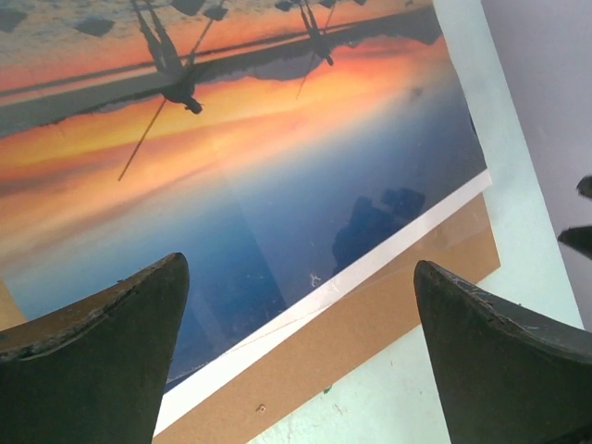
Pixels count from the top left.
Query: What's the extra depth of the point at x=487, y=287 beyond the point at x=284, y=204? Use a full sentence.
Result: The distance from the camera to the point at x=487, y=287 minus the distance to the point at x=284, y=204 comes out to 11.8 centimetres.
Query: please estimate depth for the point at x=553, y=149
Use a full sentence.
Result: The point at x=553, y=149 sits 47.5 centimetres from the camera.
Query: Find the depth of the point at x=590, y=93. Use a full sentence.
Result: The distance between the camera and the point at x=590, y=93 comes out to 42.8 centimetres.
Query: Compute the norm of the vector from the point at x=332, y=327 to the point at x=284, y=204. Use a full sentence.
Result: Taking depth into account, the point at x=332, y=327 and the point at x=284, y=204 are 9.4 centimetres apart.
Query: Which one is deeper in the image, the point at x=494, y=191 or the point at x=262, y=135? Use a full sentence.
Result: Of the two, the point at x=262, y=135 and the point at x=494, y=191, the farther is the point at x=494, y=191.
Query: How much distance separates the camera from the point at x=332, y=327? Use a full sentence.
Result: The point at x=332, y=327 lies at roughly 28.3 centimetres from the camera.
